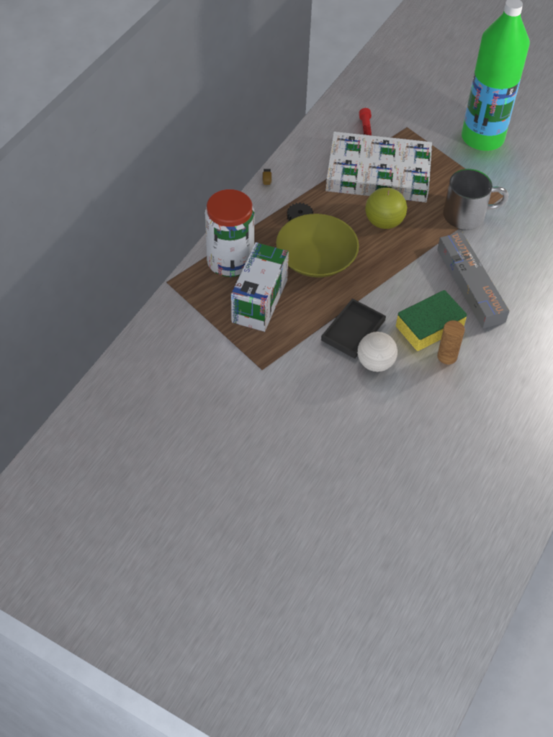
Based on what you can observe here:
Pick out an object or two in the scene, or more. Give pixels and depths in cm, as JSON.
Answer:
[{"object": "bottle", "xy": [496, 80], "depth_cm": 200.7}, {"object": "jar", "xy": [229, 232], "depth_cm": 183.5}]

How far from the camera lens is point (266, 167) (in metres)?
2.107

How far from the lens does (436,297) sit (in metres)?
1.874

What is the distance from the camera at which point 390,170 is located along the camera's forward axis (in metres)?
2.061

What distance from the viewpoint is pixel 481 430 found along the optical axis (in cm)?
176.2

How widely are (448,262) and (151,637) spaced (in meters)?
0.863

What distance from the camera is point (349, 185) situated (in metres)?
2.050

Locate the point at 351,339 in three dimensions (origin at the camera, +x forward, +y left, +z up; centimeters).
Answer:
(185.8, -12.9, 5.0)

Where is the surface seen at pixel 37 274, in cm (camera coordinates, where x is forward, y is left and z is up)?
(218.3, 48.4, 19.1)

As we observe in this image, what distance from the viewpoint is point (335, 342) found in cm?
184.0

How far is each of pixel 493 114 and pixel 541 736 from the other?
1.293 meters

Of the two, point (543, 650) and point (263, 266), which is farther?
point (543, 650)

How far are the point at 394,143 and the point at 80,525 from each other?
977mm

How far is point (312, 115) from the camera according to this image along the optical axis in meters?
2.198

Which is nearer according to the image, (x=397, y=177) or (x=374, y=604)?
(x=374, y=604)

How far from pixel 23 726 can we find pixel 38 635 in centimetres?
39.7

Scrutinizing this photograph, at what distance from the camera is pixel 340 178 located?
2.045m

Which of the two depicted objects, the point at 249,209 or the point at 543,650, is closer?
the point at 249,209
